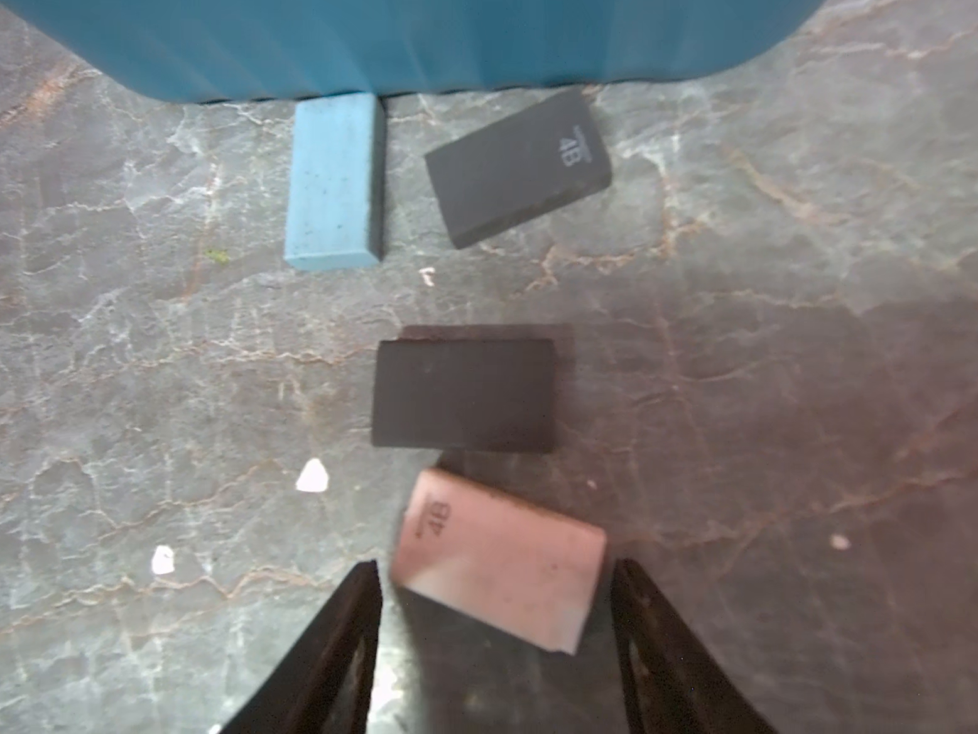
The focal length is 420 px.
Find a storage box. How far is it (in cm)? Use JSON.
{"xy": [423, 39], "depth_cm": 9.8}
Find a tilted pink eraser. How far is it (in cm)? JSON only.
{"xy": [497, 555], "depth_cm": 9.4}
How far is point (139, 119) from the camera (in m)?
0.143
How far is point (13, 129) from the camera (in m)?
0.153
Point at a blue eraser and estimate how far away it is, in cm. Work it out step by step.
Position in the image: (333, 182)
Endpoints: (289, 180), (383, 182)
Span in the image = √((383 - 289)² + (182 - 180)²) = 94 px
Actual span ≈ 2.6 cm
Distance = focal length × actual span / span in the image = 420 × 2.6 / 94 = 11.6 cm
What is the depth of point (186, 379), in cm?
12.5
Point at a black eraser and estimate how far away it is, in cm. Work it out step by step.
Position in the image: (465, 394)
Endpoints: (374, 394), (553, 396)
Span in the image = √((553 - 374)² + (396 - 394)²) = 179 px
Actual span ≈ 4.4 cm
Distance = focal length × actual span / span in the image = 420 × 4.4 / 179 = 10.3 cm
